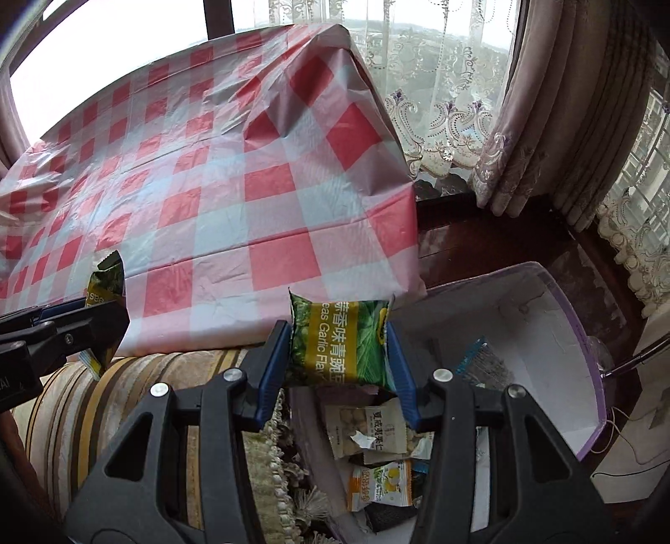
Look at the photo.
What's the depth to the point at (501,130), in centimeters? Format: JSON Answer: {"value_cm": 73.9}
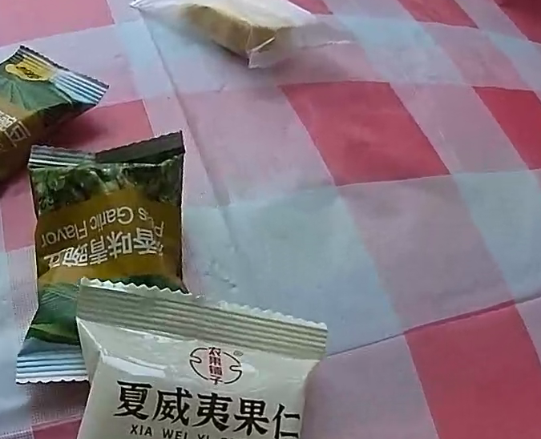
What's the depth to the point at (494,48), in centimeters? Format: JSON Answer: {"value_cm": 27.9}
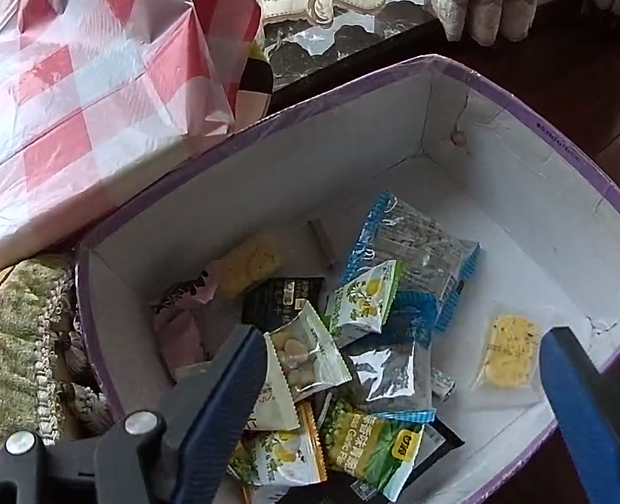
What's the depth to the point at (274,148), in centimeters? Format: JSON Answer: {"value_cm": 32.2}
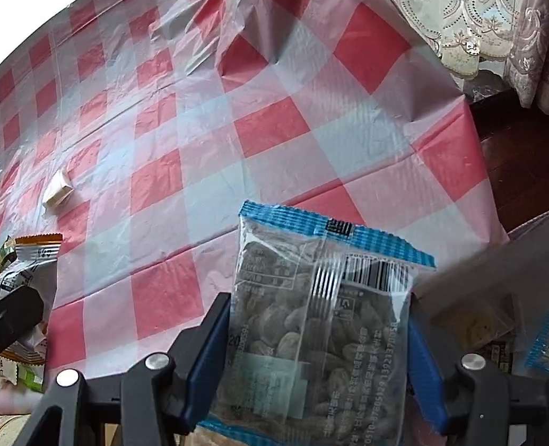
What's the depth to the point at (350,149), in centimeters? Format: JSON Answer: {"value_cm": 22.7}
